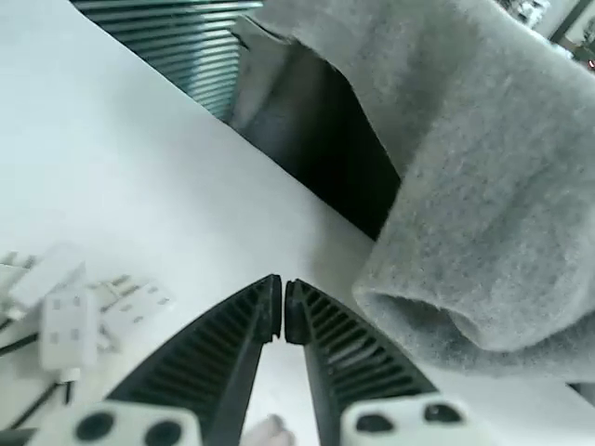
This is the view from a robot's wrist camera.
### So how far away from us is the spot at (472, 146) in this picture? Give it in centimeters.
About 27.1 centimeters

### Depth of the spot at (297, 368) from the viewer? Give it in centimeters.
About 33.6 centimeters

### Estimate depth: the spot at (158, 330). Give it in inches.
About 12.8 inches

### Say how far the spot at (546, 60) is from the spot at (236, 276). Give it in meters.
About 0.284 meters

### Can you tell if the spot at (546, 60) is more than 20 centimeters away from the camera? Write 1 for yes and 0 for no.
1

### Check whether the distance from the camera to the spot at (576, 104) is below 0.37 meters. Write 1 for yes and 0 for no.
1

